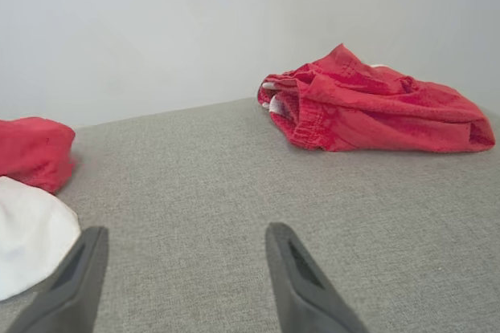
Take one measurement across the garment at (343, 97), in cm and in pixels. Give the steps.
True size ≈ 17.3 cm
Edges: (258, 96), (467, 99)
Size in the image = sqrt((467 - 258)^2 + (99 - 96)^2) = 209 px
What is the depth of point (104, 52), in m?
0.553
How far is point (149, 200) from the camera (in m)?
0.281
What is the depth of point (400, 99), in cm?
30.1
